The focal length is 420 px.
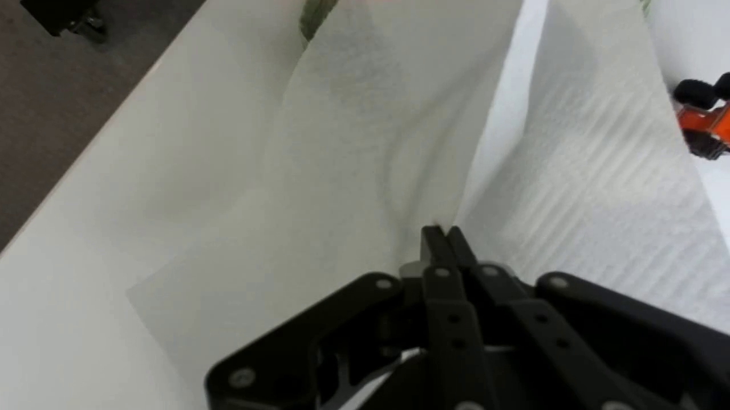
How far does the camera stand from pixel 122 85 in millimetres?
1047

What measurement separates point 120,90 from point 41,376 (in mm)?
921

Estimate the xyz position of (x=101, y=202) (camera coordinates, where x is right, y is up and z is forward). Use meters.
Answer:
(-0.180, 0.003, 0.285)

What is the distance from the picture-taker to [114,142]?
10.80 inches

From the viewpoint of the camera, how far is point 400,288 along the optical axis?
0.395 ft

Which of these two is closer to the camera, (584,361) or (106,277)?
(584,361)

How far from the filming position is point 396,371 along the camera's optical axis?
92mm

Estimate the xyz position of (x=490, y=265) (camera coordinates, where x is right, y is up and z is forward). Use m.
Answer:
(0.039, -0.018, 0.131)

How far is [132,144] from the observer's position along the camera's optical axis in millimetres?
276

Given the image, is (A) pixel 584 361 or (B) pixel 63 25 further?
(B) pixel 63 25

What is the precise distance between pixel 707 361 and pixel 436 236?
0.279 ft

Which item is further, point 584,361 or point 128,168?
point 128,168

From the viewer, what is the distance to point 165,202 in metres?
0.290

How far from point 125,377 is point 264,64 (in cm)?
26.5

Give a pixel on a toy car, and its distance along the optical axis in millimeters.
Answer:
(701, 119), 271 millimeters

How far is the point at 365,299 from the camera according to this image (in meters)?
0.113

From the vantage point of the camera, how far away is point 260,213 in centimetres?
29.2
